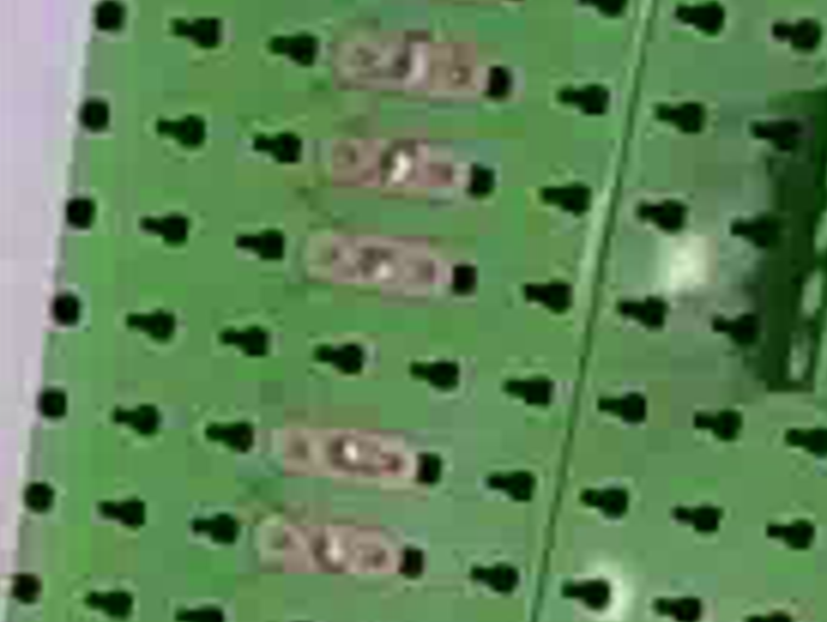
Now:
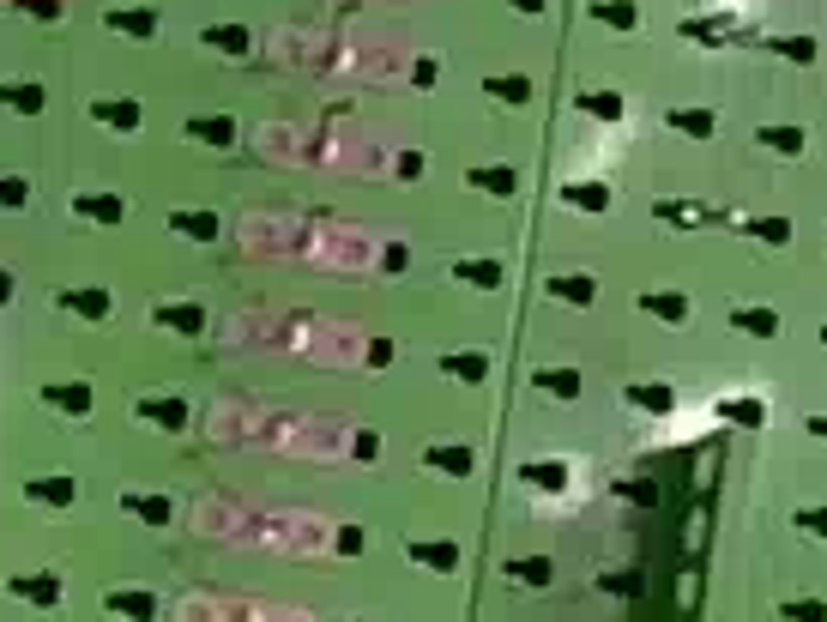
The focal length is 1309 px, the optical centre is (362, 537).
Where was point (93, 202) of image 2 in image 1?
out of view
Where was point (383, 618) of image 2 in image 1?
[511, 262]
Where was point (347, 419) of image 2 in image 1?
[481, 55]
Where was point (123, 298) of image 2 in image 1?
out of view
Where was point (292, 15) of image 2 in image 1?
out of view
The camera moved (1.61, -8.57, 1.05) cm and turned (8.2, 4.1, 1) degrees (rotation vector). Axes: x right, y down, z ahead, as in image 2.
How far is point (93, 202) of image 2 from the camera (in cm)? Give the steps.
In image 1: out of view, so can't triangulate
Depth by eye ≈ 68.2 cm
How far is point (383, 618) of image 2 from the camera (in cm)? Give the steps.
In image 1: (511, 262)
Lens distortion: small
Without the rotation = (511, 262) rotated by (-8.2, -4.1, -1) degrees = (412, 453)
Shift in y = 453 - 618 = -165 px
Pixels from centre = 453 - 537 = -84 px
Depth = (focal length * move down - pixels from centre * move ahead) / shift = (1309 * (-8.57) - (-84) * 1.05) / (-165) = (-11218.13 - (-88.2)) / (-165) = -11129.93 / (-165) = 67.5 cm
